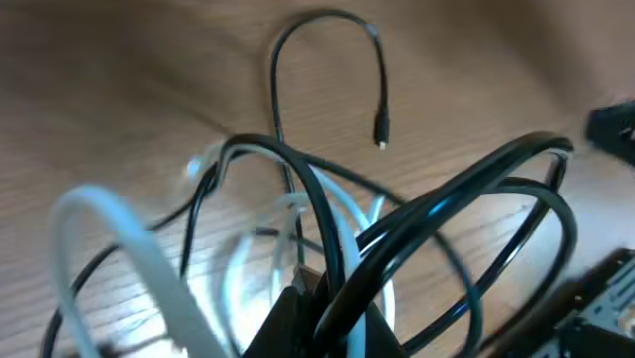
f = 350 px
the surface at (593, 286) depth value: 0.43 meters.
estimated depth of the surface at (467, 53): 0.34 meters.
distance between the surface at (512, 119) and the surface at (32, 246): 0.42 meters.
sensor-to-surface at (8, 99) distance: 0.19 meters.
